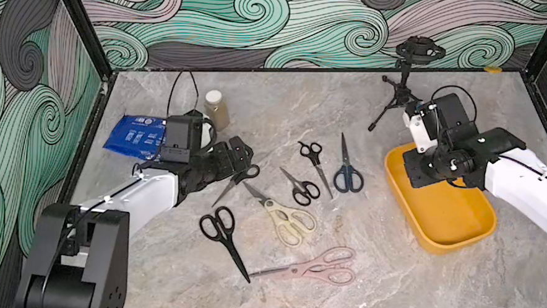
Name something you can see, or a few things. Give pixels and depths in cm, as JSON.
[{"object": "large black scissors", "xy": [219, 227], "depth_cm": 94.0}, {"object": "pink scissors", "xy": [327, 266], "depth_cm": 88.5}, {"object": "cream kitchen scissors", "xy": [289, 224], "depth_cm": 93.8}, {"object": "black mini tripod", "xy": [417, 49], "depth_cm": 88.6}, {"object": "small spice bottle", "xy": [218, 110], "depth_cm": 104.8}]
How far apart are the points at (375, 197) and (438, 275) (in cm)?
20.0
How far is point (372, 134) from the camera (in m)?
1.097
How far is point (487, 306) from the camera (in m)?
0.842
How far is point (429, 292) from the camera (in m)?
0.861
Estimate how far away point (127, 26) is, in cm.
117.2
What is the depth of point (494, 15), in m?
1.150
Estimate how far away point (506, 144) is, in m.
0.603
